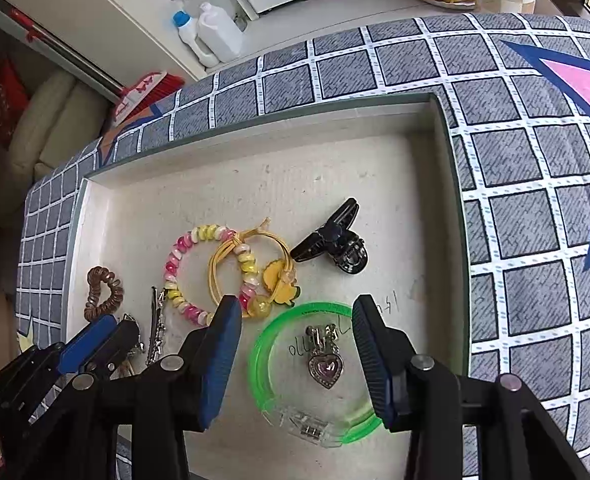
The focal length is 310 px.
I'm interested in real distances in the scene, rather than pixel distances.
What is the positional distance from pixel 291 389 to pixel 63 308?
209 millimetres

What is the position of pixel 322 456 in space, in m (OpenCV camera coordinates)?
(0.015, 0.121, 0.142)

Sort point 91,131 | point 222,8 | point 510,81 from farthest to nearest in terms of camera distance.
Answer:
point 91,131, point 222,8, point 510,81

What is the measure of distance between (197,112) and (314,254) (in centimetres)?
15.9

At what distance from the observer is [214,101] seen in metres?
0.23

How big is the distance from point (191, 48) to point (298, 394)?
1245 millimetres

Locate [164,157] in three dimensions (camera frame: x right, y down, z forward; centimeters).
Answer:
(-9.5, -5.9, 20.6)

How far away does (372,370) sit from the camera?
0.282ft

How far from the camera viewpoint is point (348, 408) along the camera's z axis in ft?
0.47

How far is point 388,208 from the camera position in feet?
0.52

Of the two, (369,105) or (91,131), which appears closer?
(369,105)

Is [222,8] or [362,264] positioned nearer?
[362,264]

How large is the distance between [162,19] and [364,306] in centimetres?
123.5

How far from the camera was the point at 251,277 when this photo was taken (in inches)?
6.79

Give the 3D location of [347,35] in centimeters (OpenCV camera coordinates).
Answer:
(3.9, -15.1, 19.2)

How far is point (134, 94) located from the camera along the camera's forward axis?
3.009 feet

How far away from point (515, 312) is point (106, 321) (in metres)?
0.26

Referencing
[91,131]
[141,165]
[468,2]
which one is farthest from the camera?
[91,131]

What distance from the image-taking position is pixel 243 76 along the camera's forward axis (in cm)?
22.0

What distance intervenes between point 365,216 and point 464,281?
0.220 ft

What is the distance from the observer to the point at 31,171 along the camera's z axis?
29.49 inches

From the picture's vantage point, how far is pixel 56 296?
0.28 metres

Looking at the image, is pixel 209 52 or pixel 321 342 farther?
pixel 209 52
